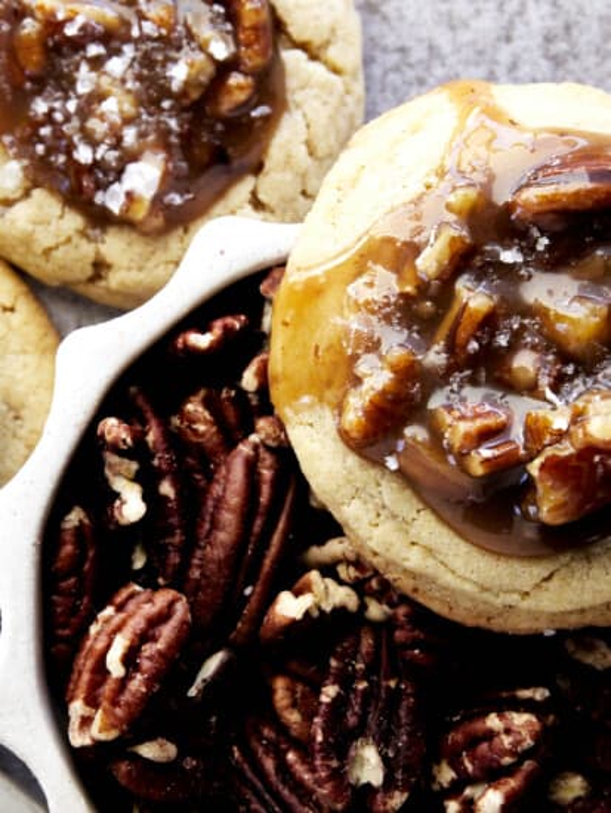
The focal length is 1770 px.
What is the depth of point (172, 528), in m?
0.29
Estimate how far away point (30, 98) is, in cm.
31.5
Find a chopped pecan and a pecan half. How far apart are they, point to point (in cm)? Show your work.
Chopped pecan: at (71, 584), depth ≈ 29.1 cm
Pecan half: at (240, 538), depth ≈ 29.2 cm
Difference across the image ≈ 2.9 cm
Depth difference = 29.2 − 29.1 = 0.1 cm
Total distance = √(difference across the image² + depth difference²) = √(2.9² + 0.1²) = 2.9 cm
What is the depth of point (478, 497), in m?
0.27
